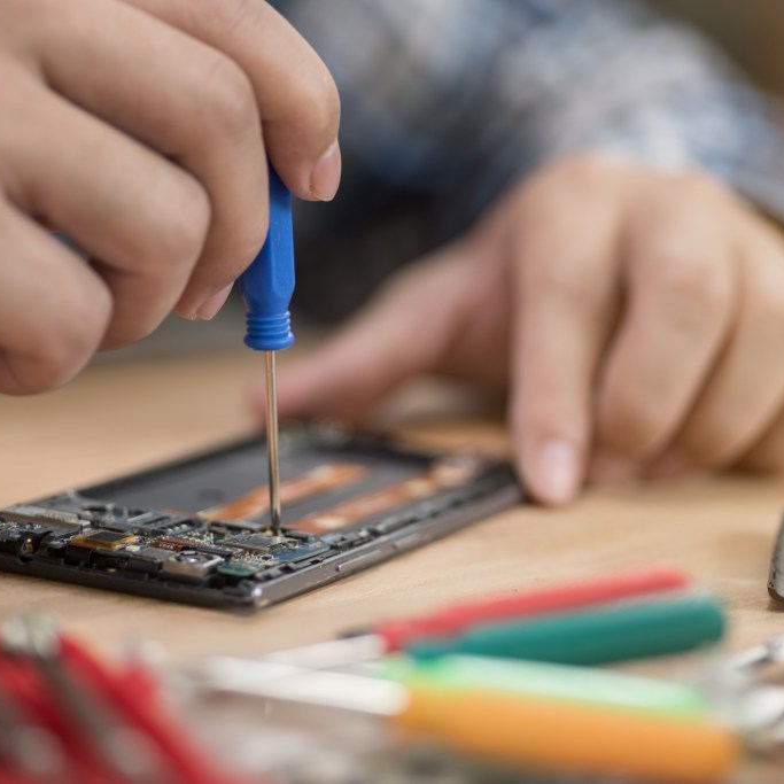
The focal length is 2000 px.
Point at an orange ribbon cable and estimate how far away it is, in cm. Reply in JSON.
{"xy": [289, 491], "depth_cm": 45.1}
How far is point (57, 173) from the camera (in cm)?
37.0
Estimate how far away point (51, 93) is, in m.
0.374
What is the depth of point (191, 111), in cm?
37.9
